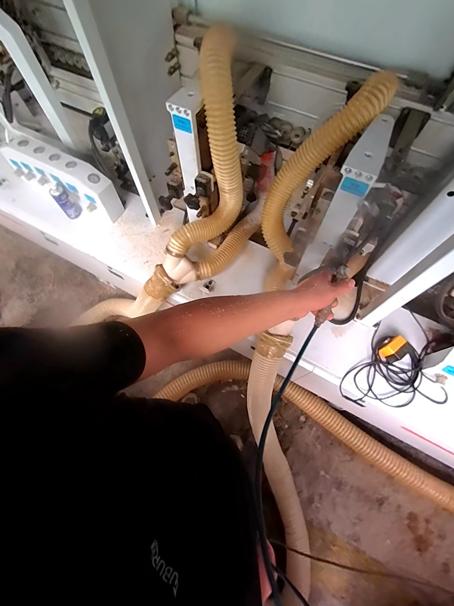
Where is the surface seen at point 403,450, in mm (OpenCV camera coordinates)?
(959, 800, 1449)

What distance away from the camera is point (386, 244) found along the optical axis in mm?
1007

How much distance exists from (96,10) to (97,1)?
1.8cm

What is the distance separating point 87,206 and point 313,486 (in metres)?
1.761

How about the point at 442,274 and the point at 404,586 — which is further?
the point at 404,586

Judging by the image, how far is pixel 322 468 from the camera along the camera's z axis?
1.387 metres

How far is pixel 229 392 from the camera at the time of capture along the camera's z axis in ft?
5.070

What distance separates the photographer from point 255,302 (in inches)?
19.11

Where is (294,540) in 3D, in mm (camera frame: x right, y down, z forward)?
(293, 1034, 1158)

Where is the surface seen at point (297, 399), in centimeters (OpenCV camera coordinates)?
(40.3, 54.6, 151.2)

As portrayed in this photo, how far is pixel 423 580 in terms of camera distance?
1.226 metres

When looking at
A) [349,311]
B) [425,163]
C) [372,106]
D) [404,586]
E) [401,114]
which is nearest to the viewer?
[372,106]

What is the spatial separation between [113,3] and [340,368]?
1342mm

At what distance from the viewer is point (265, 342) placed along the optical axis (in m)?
0.963

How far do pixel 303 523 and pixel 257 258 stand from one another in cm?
121.0

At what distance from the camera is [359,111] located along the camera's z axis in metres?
0.696

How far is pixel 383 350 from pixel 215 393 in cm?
91.3

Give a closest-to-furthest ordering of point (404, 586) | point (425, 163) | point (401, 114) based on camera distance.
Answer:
point (401, 114)
point (425, 163)
point (404, 586)

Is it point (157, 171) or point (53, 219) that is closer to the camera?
point (157, 171)

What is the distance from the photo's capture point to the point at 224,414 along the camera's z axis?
1506 millimetres

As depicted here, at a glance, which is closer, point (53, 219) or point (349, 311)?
point (349, 311)

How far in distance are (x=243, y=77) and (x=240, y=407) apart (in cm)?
146.5

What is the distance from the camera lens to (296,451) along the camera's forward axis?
1.421 meters
